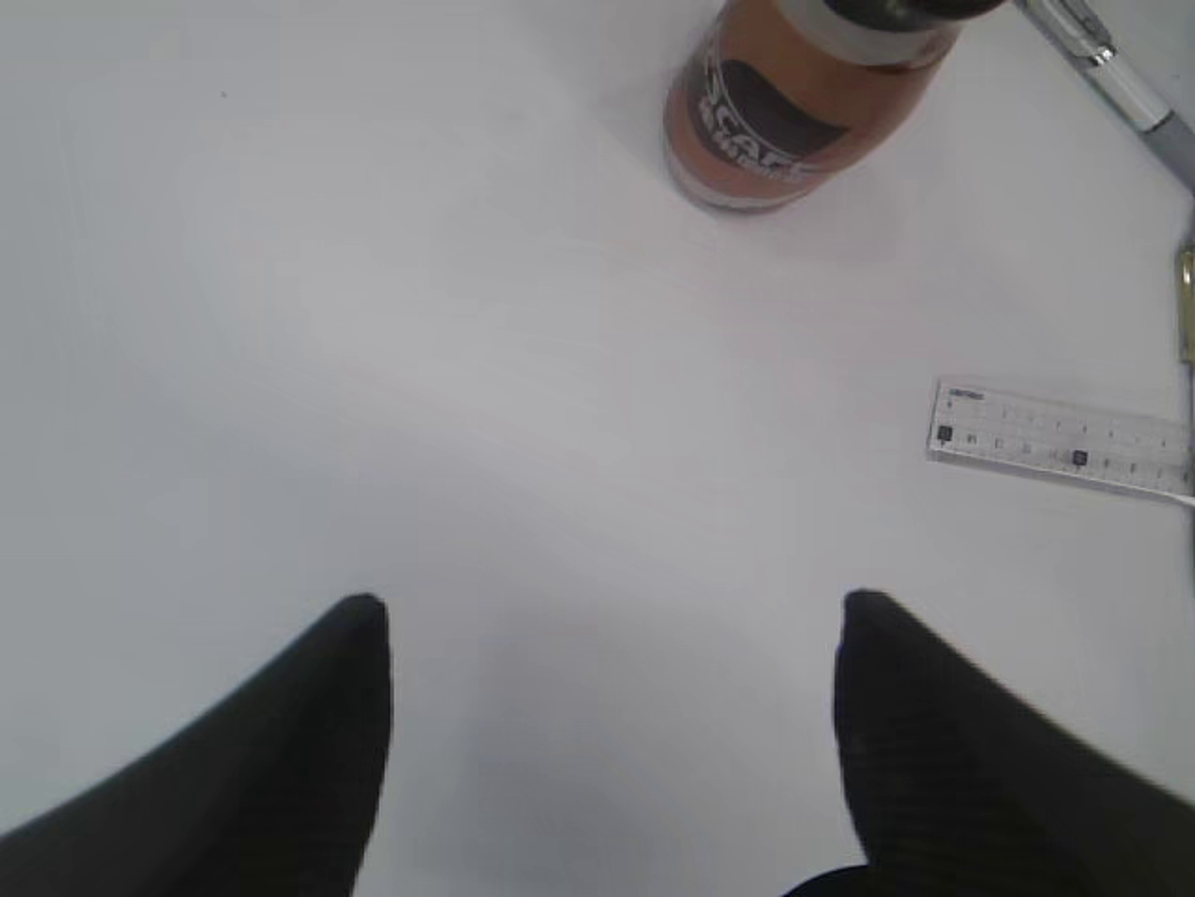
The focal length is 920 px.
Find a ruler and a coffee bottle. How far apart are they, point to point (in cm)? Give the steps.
Ruler: pixel (1055, 440), depth ≈ 33.3 cm
Coffee bottle: pixel (794, 103), depth ≈ 22.5 cm
Difference in the image plane ≈ 14.4 cm
Depth difference = 33.3 - 22.5 = 10.8 cm
Straight-line distance = √(difference in the image plane² + depth difference²) = √(14.4² + 10.8²) = 18.0 cm
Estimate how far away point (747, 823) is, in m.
0.313
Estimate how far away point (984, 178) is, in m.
0.331
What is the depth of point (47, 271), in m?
0.278
